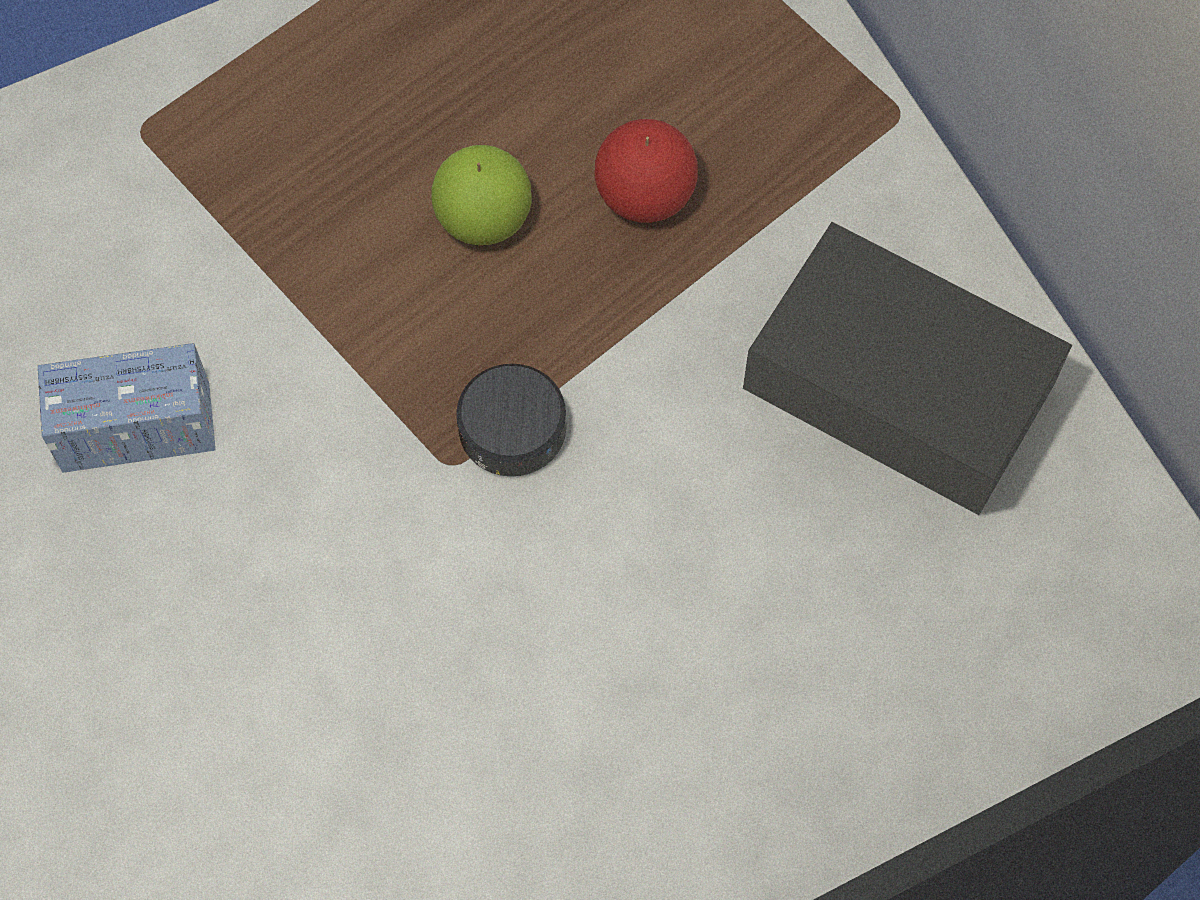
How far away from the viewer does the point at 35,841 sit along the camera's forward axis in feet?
5.012

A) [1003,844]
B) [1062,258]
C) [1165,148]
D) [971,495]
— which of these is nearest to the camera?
[1003,844]

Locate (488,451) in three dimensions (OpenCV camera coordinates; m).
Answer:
(-0.086, 0.001, 1.617)

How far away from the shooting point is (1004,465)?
1.598 meters

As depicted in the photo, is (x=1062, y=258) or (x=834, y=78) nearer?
(x=834, y=78)

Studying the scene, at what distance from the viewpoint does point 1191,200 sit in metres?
1.719

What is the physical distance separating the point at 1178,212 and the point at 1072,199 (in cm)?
17.8

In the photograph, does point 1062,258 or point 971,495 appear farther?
point 1062,258

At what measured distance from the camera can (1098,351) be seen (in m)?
2.002

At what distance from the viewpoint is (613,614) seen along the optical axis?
63.00 inches

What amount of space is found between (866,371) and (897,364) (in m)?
0.025

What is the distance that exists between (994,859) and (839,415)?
16.63 inches

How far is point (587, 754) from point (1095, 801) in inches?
15.80

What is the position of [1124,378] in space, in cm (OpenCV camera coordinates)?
(49.2, -6.7, 197.5)

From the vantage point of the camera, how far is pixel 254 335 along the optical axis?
1698 millimetres

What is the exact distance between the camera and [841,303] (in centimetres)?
163.2

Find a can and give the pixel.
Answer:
(511, 419)

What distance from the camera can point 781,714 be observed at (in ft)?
5.144
